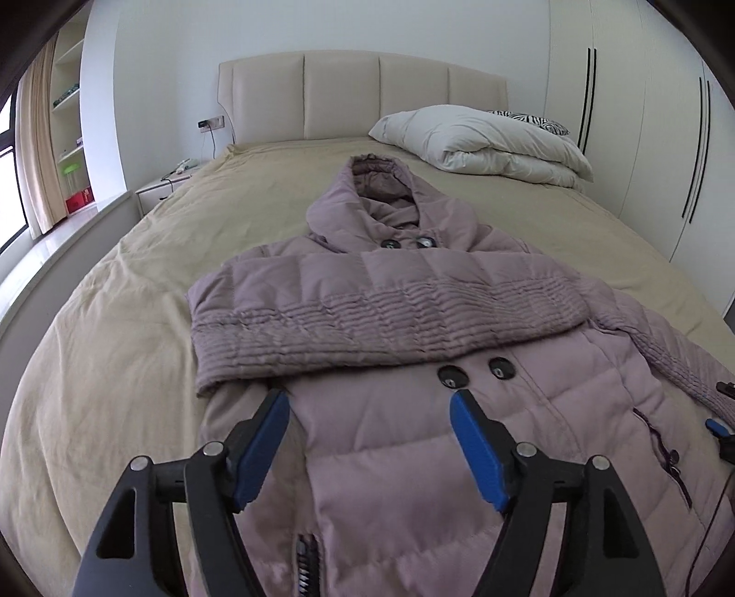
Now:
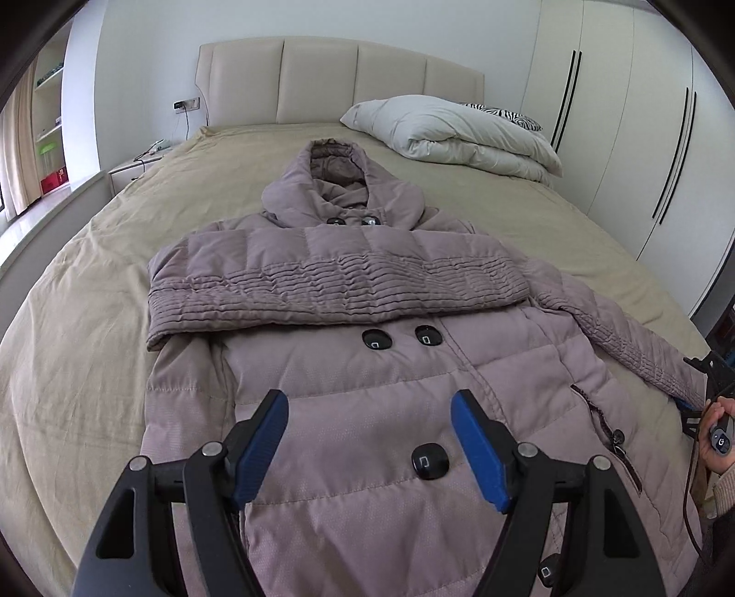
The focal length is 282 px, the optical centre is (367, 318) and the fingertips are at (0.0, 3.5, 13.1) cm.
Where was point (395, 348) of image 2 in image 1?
[472, 386]
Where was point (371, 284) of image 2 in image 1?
[443, 315]
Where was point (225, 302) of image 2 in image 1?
[288, 344]
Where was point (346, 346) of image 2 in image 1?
[424, 387]
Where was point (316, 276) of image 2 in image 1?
[383, 308]
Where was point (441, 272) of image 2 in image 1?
[506, 298]
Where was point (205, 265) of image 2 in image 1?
[255, 296]
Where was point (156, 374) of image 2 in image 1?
[210, 425]
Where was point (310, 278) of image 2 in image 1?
[376, 311]
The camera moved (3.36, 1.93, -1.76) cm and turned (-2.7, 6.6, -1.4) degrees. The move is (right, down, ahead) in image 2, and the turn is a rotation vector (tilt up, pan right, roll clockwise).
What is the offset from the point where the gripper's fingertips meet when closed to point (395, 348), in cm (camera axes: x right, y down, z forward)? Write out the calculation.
Same point in image 1: (472, 386)
Lens distortion: too large to triangulate
Estimated depth ≈ 22.7 cm
Right of the camera = (x - centre x) · depth / focal length = (395 - 367) · 22.7 / 282 = 2.3 cm
Down from the camera = (y - centre y) · depth / focal length = (348 - 318) · 22.7 / 282 = 2.4 cm
From the fingertips = (right, down, depth) - fingertips = (2.3, 2.4, 22.7) - (0.0, 3.5, 13.1) = (2.3, -1.1, 9.6) cm
Between the fingers? no
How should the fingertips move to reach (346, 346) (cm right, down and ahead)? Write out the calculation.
Same point in image 1: (424, 387)
Lens distortion: small
Without the rotation = (424, 387) rotated by (2.7, -6.6, 1.4) degrees = (389, 373)
Disparity in x = 389 - 346 = 43 px
Pixels from centre = 389 - 367 = 22 px
Depth = (focal length · move right - pixels from centre · move ahead) / disparity = (282 · 3.36 - 22 · (-1.76)) / 43 = (947.52 - (-38.72)) / 43 = 986.24 / 43 = 22.9 cm
Right of the camera = (x - centre x) · depth / focal length = (346 - 367) · 22.9 / 282 = -1.7 cm
Down from the camera = (y - centre y) · depth / focal length = (346 - 318) · 22.9 / 282 = 2.3 cm
From the fingertips = (right, down, depth) - fingertips = (-1.7, 2.3, 22.9) - (0.0, 3.5, 13.1) = (-1.7, -1.2, 9.8) cm
Between the fingers? no
